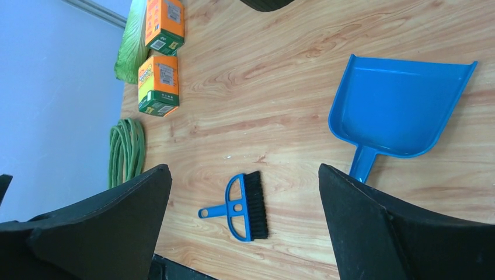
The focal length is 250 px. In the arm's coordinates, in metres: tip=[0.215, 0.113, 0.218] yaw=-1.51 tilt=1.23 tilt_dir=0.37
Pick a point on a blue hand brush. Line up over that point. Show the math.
Blue hand brush: pixel (251, 201)
Going straight down, the gripper lands at: (356, 183)
Offset right in the picture ≈ -0.162 m
Offset up in the picture ≈ -0.022 m
Picture right, in the arm's axes = (cos(yaw), sin(yaw)) = (cos(-1.51), sin(-1.51)) = (0.061, -0.998)
Picture up, in the arm's axes = (-sin(yaw), cos(yaw)) = (0.998, 0.061)
Move = offset right × picture right + offset up × picture up = -0.162 × (0.061, -0.998) + (-0.022) × (0.998, 0.061) = (-0.032, 0.160) m
Goal = tip + move = (0.215, 0.113) + (-0.032, 0.160) = (0.183, 0.273) m
Distance to move = √((-0.032)² + 0.160²) = 0.163 m
Already lined up (within 0.02 m)? 0.163 ≥ 0.02, so no
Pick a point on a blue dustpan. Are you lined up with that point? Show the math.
Blue dustpan: pixel (397, 95)
Going straight down, the gripper lands at: (356, 183)
Offset right in the picture ≈ 0.059 m
Offset up in the picture ≈ 0.096 m
Picture right, in the arm's axes = (cos(yaw), sin(yaw)) = (cos(-1.51), sin(-1.51)) = (0.061, -0.998)
Picture up, in the arm's axes = (-sin(yaw), cos(yaw)) = (0.998, 0.061)
Move = offset right × picture right + offset up × picture up = 0.059 × (0.061, -0.998) + 0.096 × (0.998, 0.061) = (0.099, -0.053) m
Goal = tip + move = (0.215, 0.113) + (0.099, -0.053) = (0.314, 0.060) m
Distance to move = √(0.099² + (-0.053)²) = 0.112 m
Lined up (within 0.02 m)? 0.112 ≥ 0.02, so no
